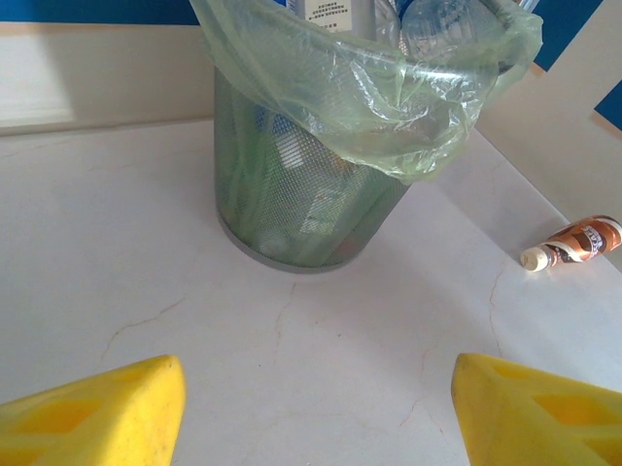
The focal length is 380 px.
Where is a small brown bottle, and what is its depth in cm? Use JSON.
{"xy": [590, 237], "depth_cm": 54.7}
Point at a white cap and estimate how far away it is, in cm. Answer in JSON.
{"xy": [535, 259], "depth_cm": 53.5}
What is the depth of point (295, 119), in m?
0.26
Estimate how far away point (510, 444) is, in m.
0.07
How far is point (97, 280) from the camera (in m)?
0.39
